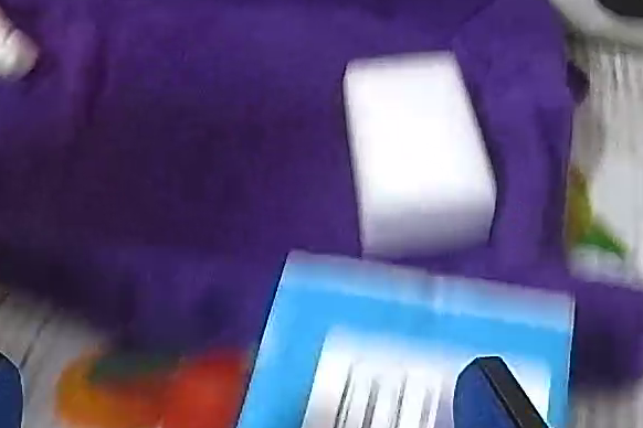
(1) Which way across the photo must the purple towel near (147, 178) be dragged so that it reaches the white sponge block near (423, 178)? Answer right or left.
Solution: right
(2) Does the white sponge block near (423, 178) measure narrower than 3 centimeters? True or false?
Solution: False
